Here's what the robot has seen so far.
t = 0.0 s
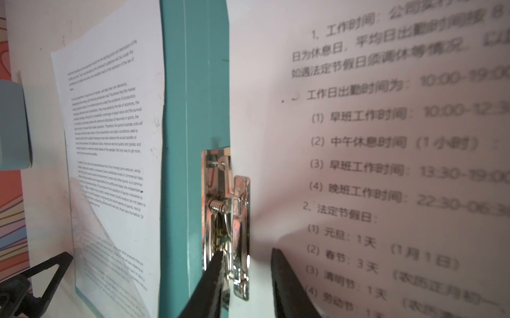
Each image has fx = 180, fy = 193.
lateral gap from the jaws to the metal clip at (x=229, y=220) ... 0.3 inches to the left.
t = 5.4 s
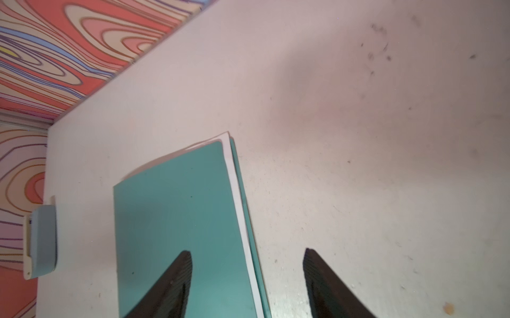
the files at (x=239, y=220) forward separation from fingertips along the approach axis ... 3.9 inches.
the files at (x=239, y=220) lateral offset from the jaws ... 0.2 inches to the left.
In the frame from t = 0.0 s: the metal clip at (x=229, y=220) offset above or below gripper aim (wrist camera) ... 0.3 inches up.
